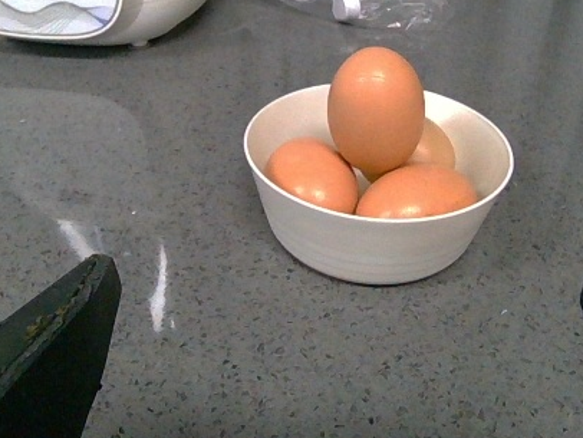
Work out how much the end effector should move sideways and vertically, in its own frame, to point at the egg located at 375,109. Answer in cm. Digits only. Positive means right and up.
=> 2.5, -3.5
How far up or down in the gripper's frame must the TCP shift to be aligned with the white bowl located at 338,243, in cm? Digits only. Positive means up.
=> -7.6
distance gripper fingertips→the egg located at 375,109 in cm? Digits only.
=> 14.0
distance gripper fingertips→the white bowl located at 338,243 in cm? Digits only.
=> 12.5
